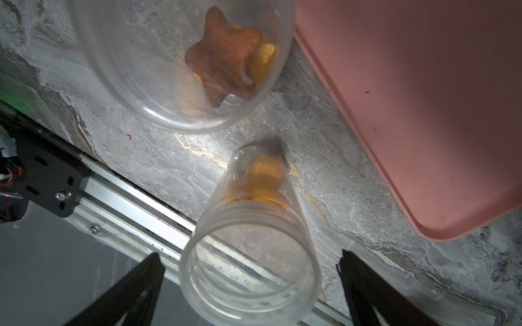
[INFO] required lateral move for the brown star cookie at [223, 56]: Left.
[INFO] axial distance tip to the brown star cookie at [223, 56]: 5.3 cm.
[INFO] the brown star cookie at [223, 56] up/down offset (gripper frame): Up: 9.0 cm.
